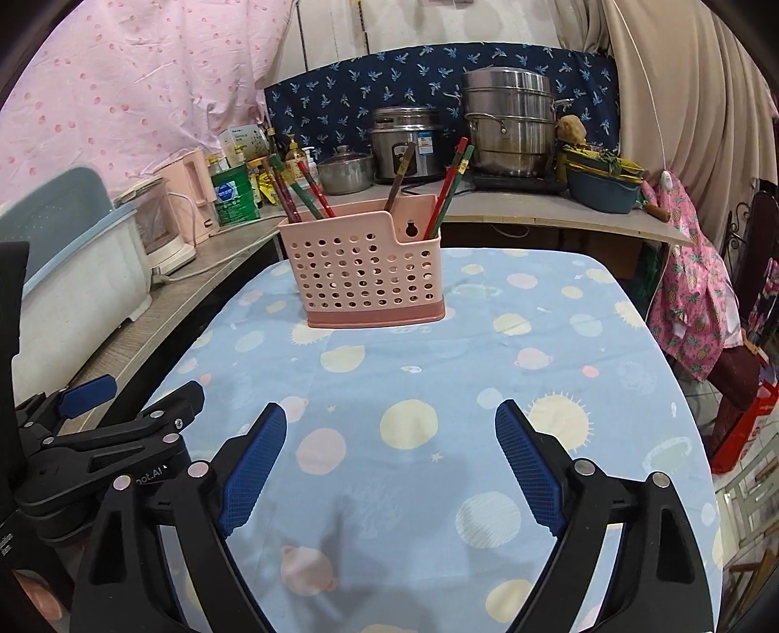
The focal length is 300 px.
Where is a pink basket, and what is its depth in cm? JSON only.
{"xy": [366, 269], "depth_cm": 33.9}
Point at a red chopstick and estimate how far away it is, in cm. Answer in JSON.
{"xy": [463, 141], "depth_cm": 28.5}
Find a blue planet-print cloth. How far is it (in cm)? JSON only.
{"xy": [390, 519], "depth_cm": 19.4}
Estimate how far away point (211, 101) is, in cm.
70.6
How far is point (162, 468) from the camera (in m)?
0.078
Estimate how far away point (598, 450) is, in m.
0.200
